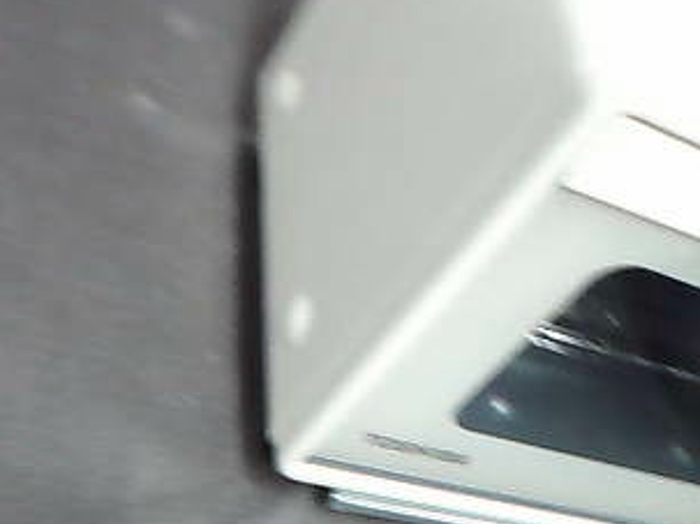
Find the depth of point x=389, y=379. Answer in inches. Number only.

12.4

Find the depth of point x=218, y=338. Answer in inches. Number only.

16.3

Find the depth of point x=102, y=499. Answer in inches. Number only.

13.5

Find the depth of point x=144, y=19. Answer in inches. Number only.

20.7

